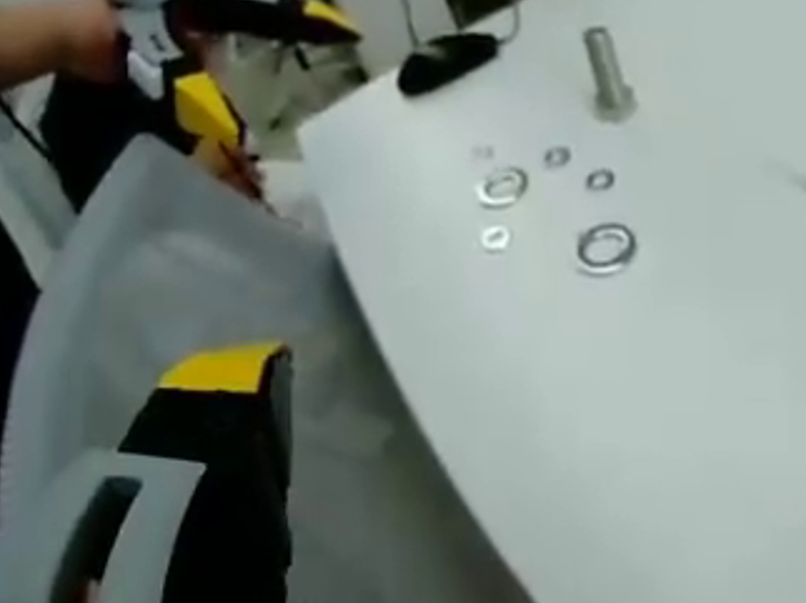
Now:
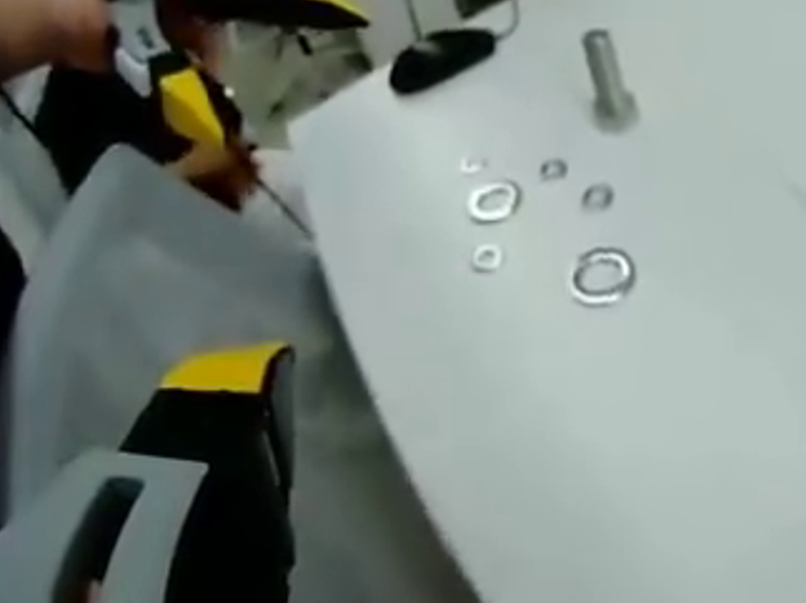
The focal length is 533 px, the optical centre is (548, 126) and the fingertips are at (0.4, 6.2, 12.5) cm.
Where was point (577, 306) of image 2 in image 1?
[581, 277]
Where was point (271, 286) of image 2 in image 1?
[290, 275]
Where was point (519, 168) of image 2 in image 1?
[524, 157]
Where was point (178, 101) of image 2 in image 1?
[193, 101]
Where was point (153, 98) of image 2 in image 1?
[166, 101]
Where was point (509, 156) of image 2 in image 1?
[514, 146]
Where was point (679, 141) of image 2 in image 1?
[676, 130]
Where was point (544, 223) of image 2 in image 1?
[549, 205]
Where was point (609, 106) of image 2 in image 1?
[609, 99]
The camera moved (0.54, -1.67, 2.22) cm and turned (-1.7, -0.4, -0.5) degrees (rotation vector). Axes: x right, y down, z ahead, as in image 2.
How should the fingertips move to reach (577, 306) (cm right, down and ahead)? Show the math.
Same point in image 1: (581, 277)
Lens distortion: small
With the camera's turn undone = (581, 277) rotated by (1.7, 0.4, 0.5) degrees = (583, 260)
Shift in y = 260 - 306 = -46 px
Pixels from centre = 260 - 126 = 134 px
Depth = (focal length × move down - pixels from centre × move ahead) / shift = (533 × (-1.67) - 134 × 2.22) / (-46) = (-890.11 - 297.48) / (-46) = -1187.59 / (-46) = 25.8 cm
Right of the camera ≈ 1.5 cm
Down from the camera ≈ 9.1 cm
Offset = (right, down, depth) - fingertips = (1.5, 9.1, 25.8) - (0.4, 6.2, 12.5) = (1.1, 2.9, 13.3) cm
Is that point where the fingertips would close? no
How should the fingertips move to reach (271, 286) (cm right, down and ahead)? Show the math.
Same point in image 1: (290, 275)
Lens distortion: too large to triangulate
Depth by eye ≈ 29.6 cm
Right of the camera ≈ -17.7 cm
Down from the camera ≈ 10.3 cm
Offset = (right, down, depth) - fingertips = (-17.7, 10.3, 29.6) - (0.4, 6.2, 12.5) = (-18.1, 4.1, 17.1) cm
Is that point where the fingertips would close? no
